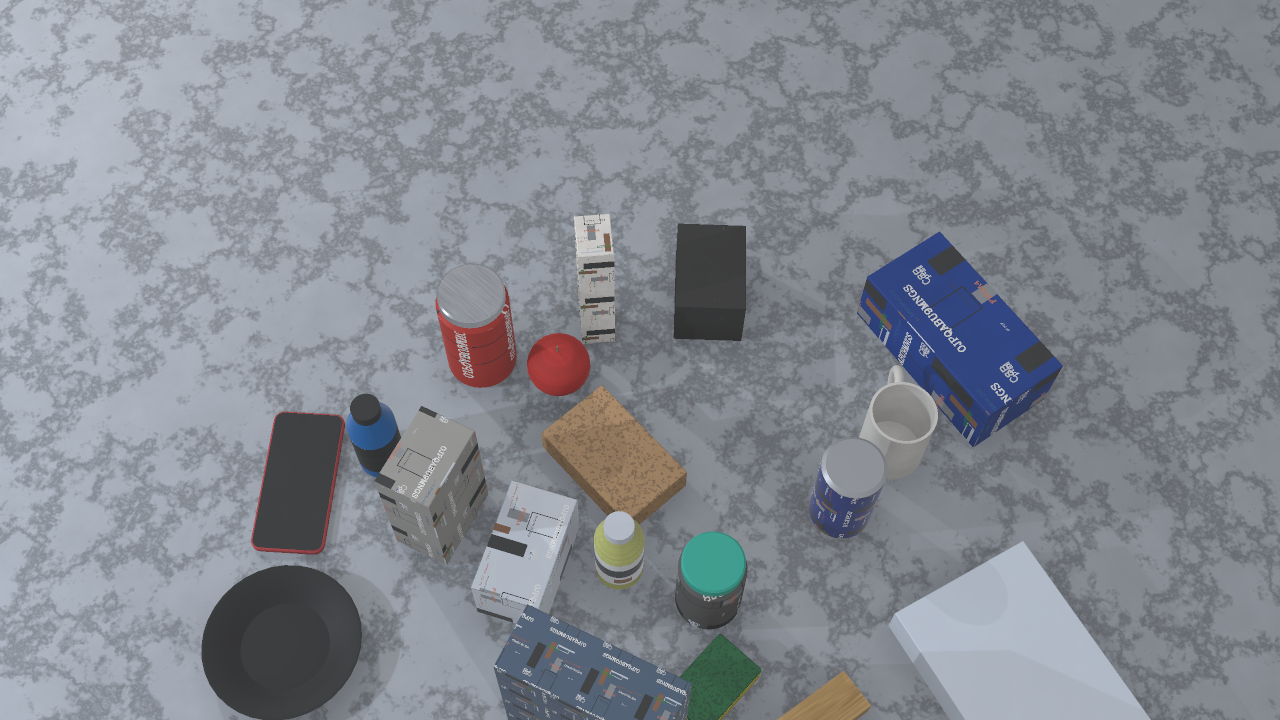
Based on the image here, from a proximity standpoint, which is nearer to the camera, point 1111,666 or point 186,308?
point 1111,666

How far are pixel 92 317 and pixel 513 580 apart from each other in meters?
0.601

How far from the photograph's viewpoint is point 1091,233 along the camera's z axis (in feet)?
5.784

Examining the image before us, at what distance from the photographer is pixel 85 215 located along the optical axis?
1.761 m

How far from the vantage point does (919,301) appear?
1.623 meters

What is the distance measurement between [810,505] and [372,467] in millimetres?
463

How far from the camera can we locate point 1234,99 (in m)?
1.854

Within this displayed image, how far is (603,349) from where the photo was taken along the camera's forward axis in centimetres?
168.7

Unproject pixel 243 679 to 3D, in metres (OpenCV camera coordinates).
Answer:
(-0.396, 0.319, 1.505)

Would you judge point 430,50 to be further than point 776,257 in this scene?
Yes

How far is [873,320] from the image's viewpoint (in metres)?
1.682

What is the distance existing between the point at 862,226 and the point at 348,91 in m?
0.647

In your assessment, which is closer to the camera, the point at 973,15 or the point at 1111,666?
the point at 1111,666

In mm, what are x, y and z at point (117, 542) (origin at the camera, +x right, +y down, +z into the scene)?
(-547, 191, 1577)

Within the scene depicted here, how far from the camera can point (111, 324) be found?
169.5 centimetres

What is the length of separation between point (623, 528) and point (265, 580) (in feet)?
1.249

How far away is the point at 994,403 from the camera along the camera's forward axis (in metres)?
1.568
